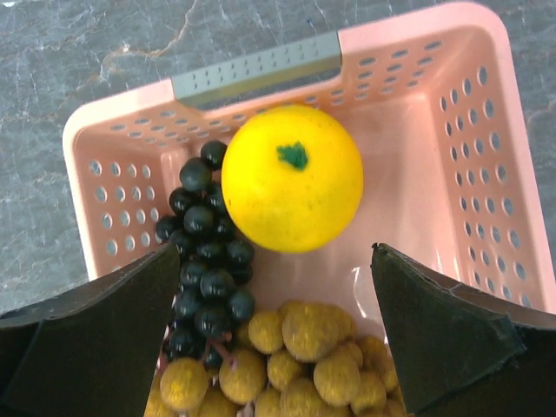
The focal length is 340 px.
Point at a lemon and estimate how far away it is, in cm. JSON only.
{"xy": [292, 167], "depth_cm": 15.9}
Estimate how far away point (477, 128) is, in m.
0.165
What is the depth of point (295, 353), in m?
0.163
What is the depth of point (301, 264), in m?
0.236
